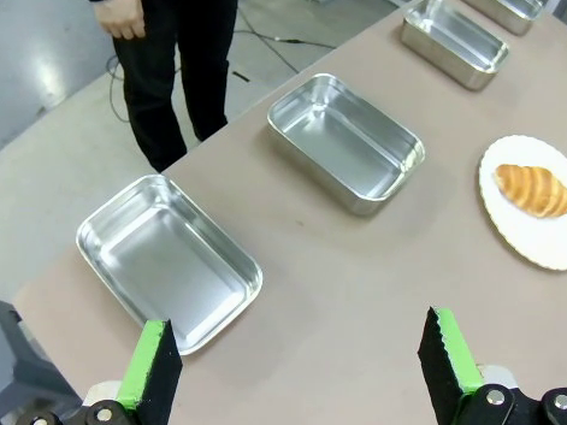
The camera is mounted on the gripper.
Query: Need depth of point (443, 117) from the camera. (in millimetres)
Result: Around 636 mm
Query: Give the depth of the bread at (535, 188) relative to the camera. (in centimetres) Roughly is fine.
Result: Around 54 cm
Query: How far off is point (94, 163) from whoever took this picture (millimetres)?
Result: Around 1576 mm
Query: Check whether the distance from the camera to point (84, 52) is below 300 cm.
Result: Yep
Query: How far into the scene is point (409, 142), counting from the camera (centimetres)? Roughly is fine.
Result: Around 54 cm
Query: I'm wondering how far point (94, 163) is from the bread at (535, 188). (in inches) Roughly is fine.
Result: Around 59 in
